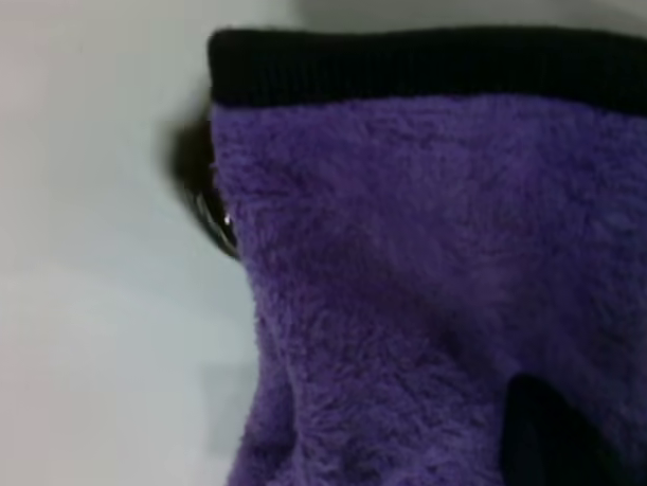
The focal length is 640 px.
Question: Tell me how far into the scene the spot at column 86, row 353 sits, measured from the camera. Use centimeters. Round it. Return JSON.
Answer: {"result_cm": 13}

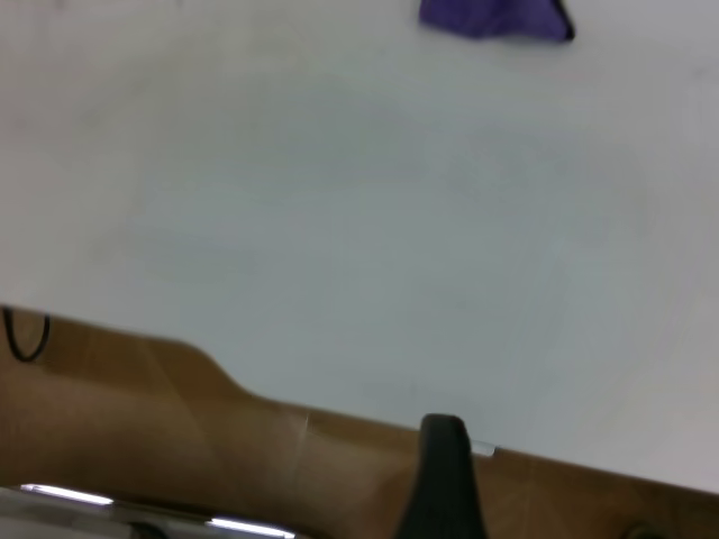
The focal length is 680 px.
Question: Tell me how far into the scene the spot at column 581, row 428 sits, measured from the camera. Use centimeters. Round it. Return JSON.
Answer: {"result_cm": 43}

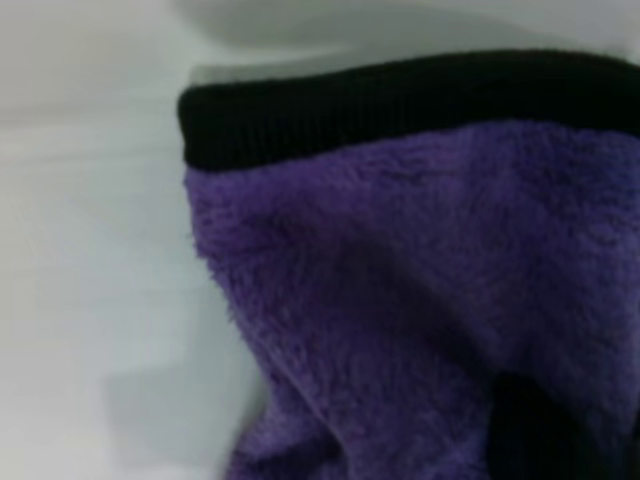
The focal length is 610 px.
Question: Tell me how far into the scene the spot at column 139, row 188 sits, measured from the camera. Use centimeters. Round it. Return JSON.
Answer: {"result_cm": 11}

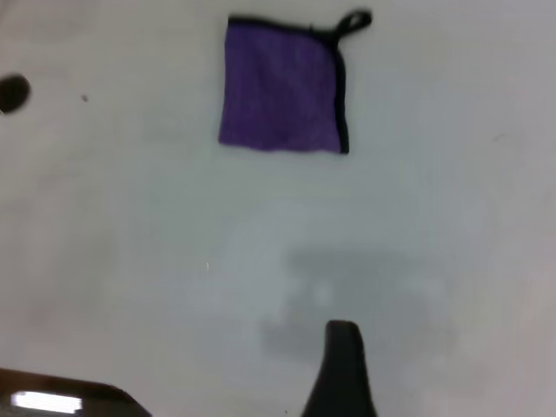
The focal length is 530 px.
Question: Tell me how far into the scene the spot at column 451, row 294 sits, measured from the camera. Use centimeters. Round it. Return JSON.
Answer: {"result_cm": 46}

